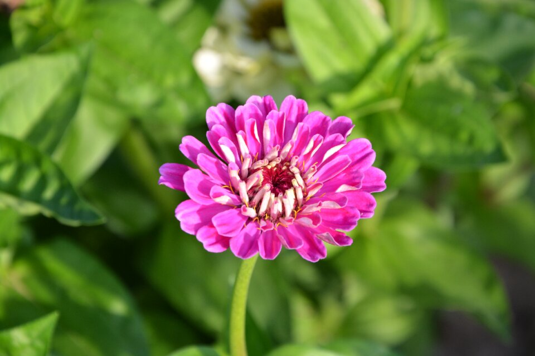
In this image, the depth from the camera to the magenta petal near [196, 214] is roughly 0.238 m.
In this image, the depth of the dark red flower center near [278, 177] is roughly 0.253 m.
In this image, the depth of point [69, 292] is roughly 0.348 m.
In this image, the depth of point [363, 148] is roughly 0.245 m.
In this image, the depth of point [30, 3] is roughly 0.337 m.
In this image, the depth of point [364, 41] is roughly 0.366 m.
